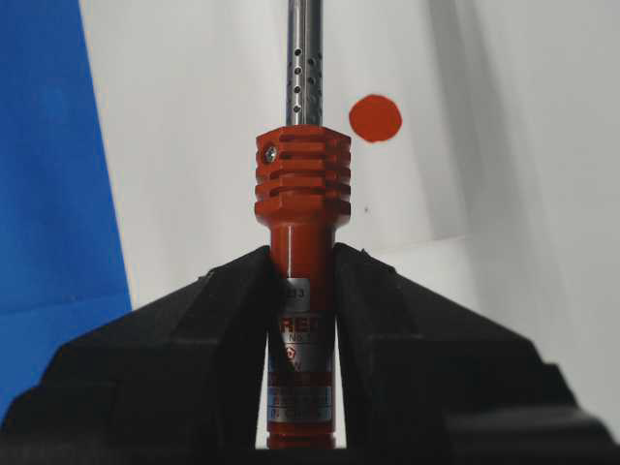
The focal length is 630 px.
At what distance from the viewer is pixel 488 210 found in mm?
251

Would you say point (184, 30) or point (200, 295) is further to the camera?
point (184, 30)

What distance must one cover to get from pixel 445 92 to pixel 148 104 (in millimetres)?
123

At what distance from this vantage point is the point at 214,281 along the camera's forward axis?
118mm

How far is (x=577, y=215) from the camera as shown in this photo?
9.76 inches

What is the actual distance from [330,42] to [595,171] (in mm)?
116

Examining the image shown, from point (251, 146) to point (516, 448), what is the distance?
0.209m

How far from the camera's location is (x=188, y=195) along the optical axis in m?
0.261

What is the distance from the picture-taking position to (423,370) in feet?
0.250

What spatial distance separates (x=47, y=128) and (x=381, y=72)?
0.145m

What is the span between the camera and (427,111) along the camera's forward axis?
23.8 cm

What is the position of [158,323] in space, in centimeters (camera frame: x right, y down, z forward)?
(-2.2, 1.2, 9.4)

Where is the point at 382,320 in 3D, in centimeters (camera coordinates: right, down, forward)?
(1.1, 1.2, 9.3)

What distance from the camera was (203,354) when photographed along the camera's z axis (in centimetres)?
8.0

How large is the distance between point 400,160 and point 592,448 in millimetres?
180

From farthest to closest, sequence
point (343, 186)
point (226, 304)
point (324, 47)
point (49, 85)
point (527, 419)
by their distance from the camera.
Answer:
1. point (49, 85)
2. point (324, 47)
3. point (343, 186)
4. point (226, 304)
5. point (527, 419)

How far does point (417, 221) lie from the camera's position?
235 millimetres

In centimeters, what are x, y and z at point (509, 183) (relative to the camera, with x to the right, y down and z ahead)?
(8.1, -2.3, 25.1)

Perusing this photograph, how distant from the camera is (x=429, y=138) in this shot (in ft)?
0.776

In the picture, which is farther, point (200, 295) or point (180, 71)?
point (180, 71)

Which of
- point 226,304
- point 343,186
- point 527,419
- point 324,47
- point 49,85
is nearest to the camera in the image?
point 527,419

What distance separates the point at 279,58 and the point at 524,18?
0.101m
